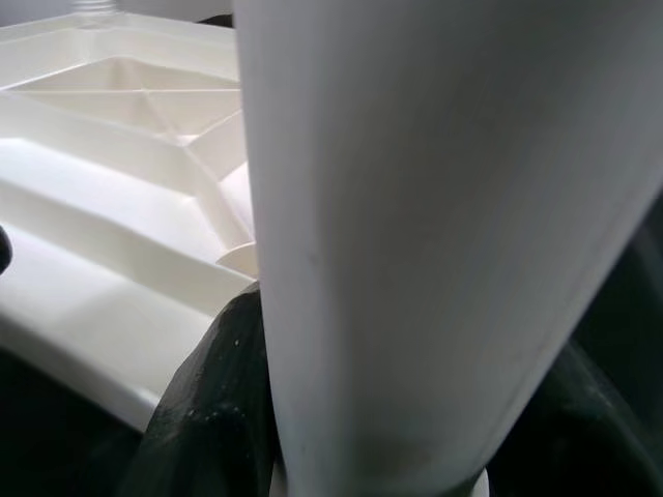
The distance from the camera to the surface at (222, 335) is 2.5 in.
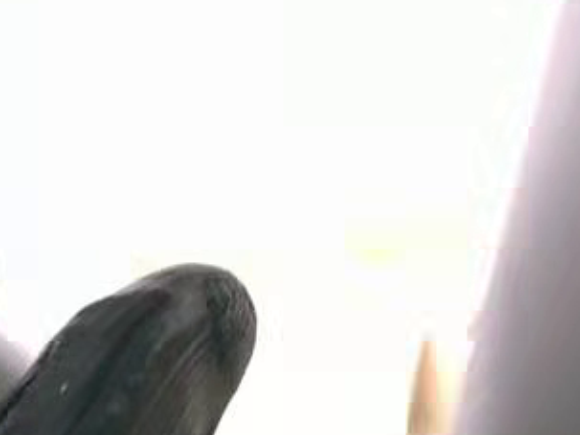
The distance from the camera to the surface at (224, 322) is 3.4 in.
